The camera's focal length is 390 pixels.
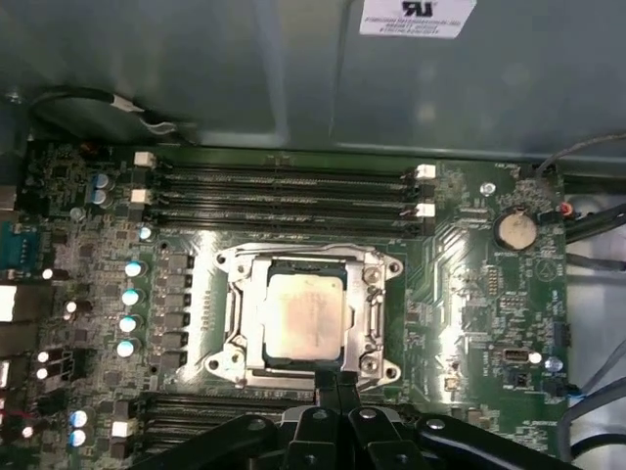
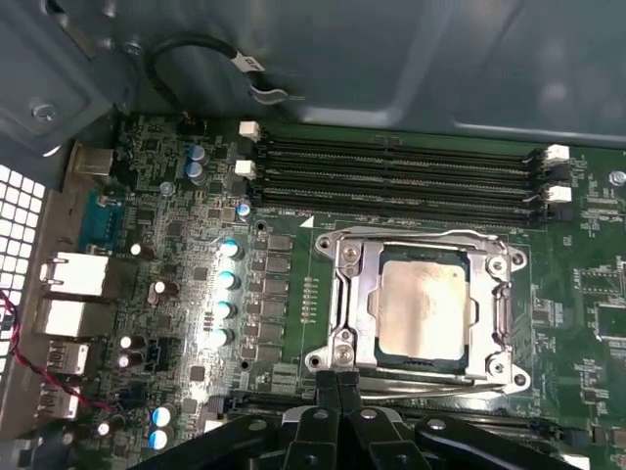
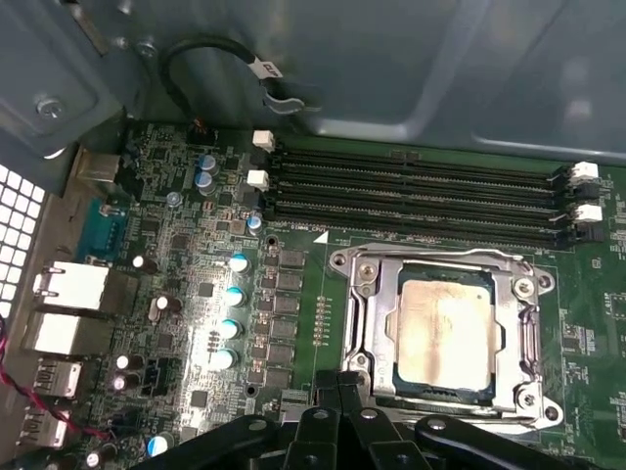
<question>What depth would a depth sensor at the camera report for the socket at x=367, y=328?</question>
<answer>166 millimeters</answer>
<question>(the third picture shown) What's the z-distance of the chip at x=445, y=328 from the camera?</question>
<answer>164 millimeters</answer>
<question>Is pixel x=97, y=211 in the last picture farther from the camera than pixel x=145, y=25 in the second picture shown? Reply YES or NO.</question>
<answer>YES</answer>
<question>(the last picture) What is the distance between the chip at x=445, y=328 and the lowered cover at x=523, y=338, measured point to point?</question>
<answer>35 millimeters</answer>
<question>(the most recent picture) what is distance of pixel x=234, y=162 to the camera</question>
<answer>192 millimeters</answer>
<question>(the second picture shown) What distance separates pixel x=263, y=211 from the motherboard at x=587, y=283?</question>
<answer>161 millimeters</answer>
